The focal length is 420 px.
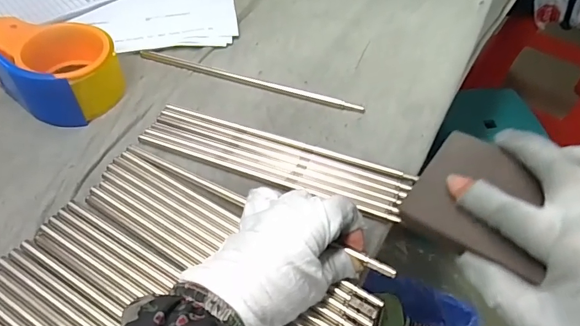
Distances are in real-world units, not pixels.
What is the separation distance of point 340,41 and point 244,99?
13.5cm

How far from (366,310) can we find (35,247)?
0.242 meters

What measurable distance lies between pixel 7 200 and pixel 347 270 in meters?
0.269

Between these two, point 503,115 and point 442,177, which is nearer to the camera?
point 442,177

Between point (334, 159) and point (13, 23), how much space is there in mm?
324

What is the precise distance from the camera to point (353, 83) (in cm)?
41.9

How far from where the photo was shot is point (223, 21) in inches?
18.21

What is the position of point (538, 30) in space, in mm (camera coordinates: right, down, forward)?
(663, -355, 1159)

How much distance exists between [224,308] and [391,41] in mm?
349

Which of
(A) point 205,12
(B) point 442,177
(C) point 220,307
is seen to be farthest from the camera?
(A) point 205,12

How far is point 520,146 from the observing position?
0.836 ft

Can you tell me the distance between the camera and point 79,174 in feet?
1.117

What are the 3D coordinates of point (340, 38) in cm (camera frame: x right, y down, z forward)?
(5.5, -13.6, 46.1)

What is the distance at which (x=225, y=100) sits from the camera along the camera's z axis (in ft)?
1.305

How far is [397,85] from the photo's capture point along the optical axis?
0.416 metres

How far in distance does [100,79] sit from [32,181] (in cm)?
10.5

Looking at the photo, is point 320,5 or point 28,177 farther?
point 320,5

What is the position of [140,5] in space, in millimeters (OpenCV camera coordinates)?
(-180, -188, 487)

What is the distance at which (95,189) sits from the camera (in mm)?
329

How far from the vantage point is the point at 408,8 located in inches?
19.44

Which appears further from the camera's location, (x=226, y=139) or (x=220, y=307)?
(x=226, y=139)

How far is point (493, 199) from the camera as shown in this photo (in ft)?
0.778

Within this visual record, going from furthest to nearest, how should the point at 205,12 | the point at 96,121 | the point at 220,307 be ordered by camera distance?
the point at 205,12
the point at 96,121
the point at 220,307
